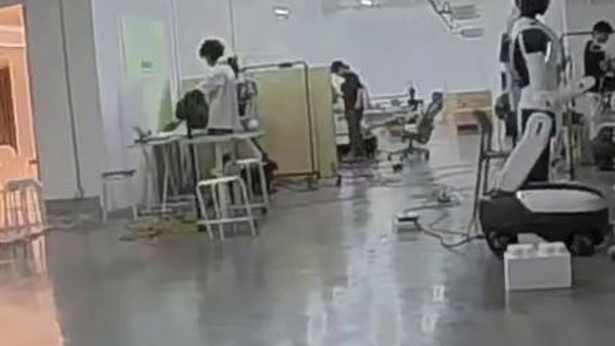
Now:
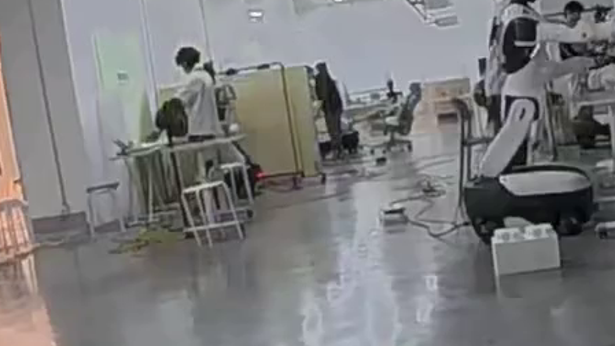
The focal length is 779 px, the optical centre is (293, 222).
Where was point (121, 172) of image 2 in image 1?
[138, 159]
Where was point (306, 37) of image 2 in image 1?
[332, 39]
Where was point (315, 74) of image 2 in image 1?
[337, 76]
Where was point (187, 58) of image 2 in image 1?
[211, 51]
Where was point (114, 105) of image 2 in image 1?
[136, 92]
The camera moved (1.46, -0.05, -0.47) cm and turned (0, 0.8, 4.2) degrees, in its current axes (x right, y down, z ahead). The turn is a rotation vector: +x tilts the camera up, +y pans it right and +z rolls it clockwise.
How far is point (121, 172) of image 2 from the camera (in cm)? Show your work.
Same point in image 1: (138, 159)
Lens distortion: small
With the camera's turn undone = (138, 159) rotated by (0, -0.8, -4.2) degrees = (122, 171)
Disparity in x = 122 − 121 = 1 px, too small to triangulate
Depth by eye ≈ 743.8 cm
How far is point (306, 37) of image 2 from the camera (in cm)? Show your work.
Same point in image 1: (332, 39)
Lens distortion: small
With the camera's turn undone = (332, 39) rotated by (0, -0.8, -4.2) degrees = (308, 37)
Disparity in x = 308 − 306 = 2 px, too small to triangulate
Depth by eye ≈ 774.2 cm
